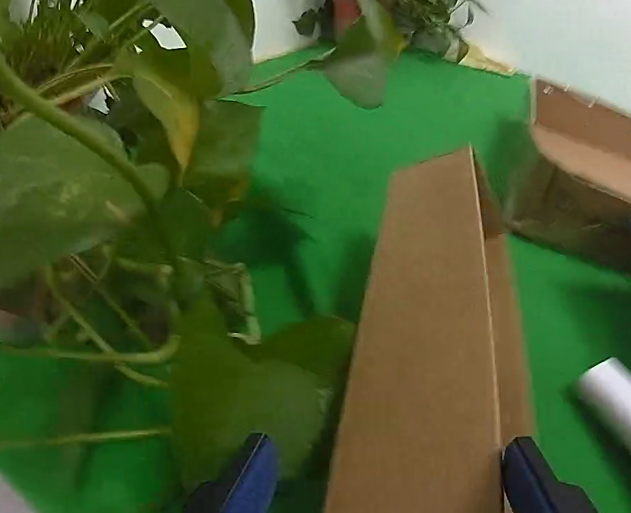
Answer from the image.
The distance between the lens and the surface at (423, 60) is 90.2 centimeters.
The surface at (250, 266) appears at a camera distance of 29.1 centimeters.
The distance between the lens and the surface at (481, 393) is 11.1 centimeters.
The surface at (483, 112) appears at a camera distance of 60.8 centimeters.
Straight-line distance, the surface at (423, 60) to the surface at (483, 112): 37.1 centimeters.
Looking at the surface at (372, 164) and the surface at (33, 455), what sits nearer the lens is the surface at (33, 455).
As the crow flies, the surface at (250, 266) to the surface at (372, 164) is 19.4 centimeters.
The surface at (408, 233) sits 20.0 centimeters from the camera.
